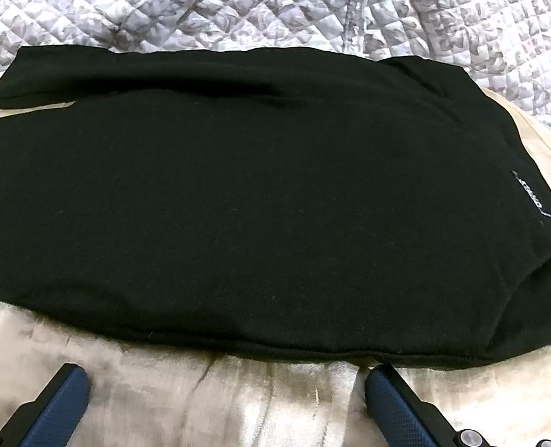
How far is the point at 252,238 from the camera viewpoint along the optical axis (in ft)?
0.44

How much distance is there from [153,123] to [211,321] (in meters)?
0.14

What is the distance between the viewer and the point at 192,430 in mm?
85

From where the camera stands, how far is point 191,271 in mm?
121

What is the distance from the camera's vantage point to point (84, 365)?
93 mm

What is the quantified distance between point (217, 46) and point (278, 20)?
8.7 cm

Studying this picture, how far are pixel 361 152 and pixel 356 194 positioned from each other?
1.54 inches

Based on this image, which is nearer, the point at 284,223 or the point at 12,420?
the point at 12,420

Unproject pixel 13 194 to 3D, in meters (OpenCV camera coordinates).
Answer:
(-0.141, -0.022, 0.140)

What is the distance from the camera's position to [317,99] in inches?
8.91

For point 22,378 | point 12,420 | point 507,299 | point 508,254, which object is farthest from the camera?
point 508,254

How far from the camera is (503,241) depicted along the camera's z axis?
5.78 inches

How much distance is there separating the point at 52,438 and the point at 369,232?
14.0 cm

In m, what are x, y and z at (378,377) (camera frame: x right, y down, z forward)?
(0.035, 0.048, 0.095)

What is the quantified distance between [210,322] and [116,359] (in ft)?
0.12

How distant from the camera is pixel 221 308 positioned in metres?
0.11

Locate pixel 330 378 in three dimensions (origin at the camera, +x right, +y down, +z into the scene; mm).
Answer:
(20, 52, 104)

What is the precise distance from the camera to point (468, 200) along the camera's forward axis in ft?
0.54

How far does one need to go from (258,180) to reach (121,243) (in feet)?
0.23

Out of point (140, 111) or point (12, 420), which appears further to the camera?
point (140, 111)

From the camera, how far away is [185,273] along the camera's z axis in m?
0.12

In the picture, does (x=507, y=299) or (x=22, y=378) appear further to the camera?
(x=507, y=299)

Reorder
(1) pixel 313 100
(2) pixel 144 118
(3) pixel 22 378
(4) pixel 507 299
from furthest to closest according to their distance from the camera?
(1) pixel 313 100, (2) pixel 144 118, (4) pixel 507 299, (3) pixel 22 378
